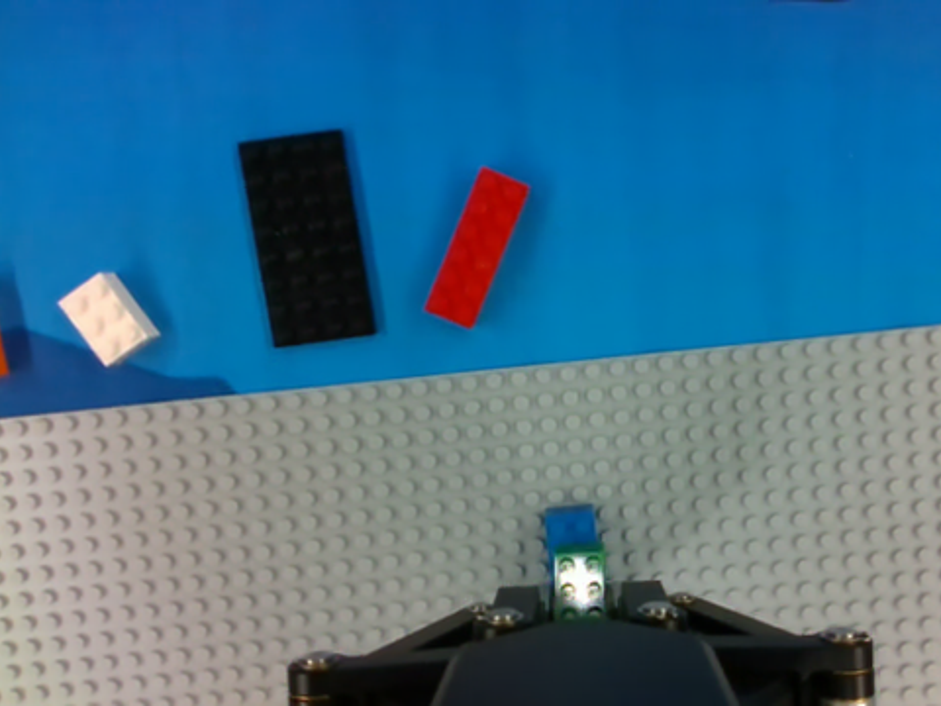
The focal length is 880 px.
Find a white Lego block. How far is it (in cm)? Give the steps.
Location: (100, 306)
Edge pixels: (84, 285), (134, 352)
Span in the image = sqrt((134 - 84)^2 + (352 - 285)^2) = 84 px
Real span: about 2.5 cm
Distance from the camera = focal length * real span / span in the image = 880 * 2.5 / 84 = 26.2 cm
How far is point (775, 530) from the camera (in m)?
0.292
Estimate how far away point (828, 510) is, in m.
0.290
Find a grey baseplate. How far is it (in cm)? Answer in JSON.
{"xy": [200, 538], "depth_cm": 28.6}
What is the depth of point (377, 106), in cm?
27.5
